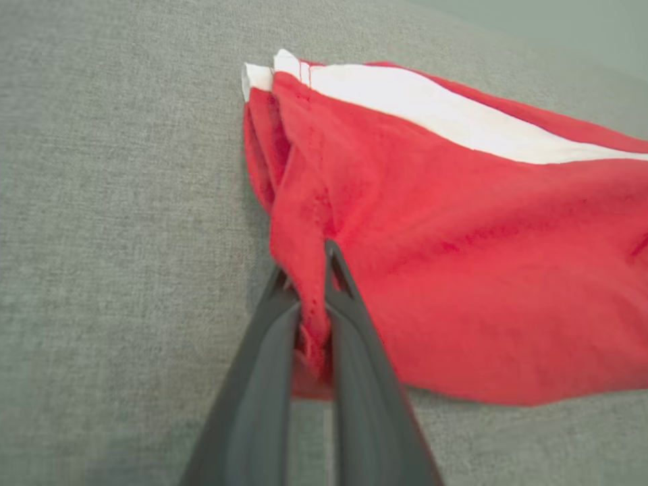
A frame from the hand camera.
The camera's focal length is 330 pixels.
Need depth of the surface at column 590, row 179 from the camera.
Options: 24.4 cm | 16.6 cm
16.6 cm
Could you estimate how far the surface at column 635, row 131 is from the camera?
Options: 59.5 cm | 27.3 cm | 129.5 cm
27.3 cm
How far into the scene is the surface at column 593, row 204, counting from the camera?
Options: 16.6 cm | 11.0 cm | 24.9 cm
16.6 cm
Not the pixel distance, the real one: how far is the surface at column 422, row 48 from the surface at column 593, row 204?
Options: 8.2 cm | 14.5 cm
14.5 cm
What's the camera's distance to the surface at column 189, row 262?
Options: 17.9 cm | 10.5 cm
10.5 cm
